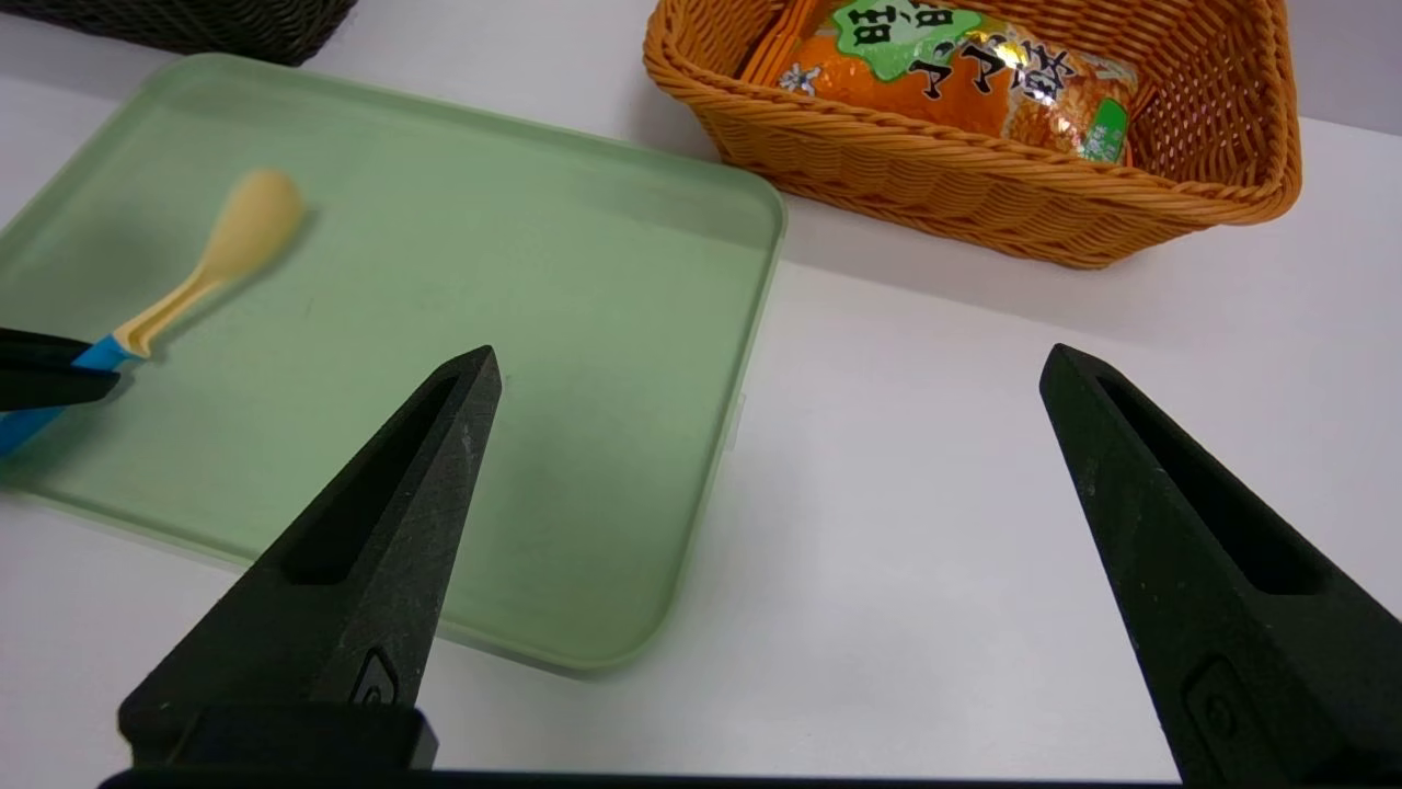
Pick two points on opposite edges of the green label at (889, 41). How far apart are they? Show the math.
True size ≈ 6.0 cm
Edges: (837, 41), (957, 41)
Size in the image = 957 - 837 = 120 px
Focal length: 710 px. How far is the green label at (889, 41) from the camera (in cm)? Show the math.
Distance = focal length · true size / size in the image = 710 · 6.0 / 120 = 35.5 cm
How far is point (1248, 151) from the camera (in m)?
0.32
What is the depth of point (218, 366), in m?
0.34
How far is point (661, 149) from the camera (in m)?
0.42
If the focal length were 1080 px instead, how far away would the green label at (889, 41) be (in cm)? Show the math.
Distance = focal length · true size / size in the image = 1080 · 6.0 / 120 = 54.0 cm
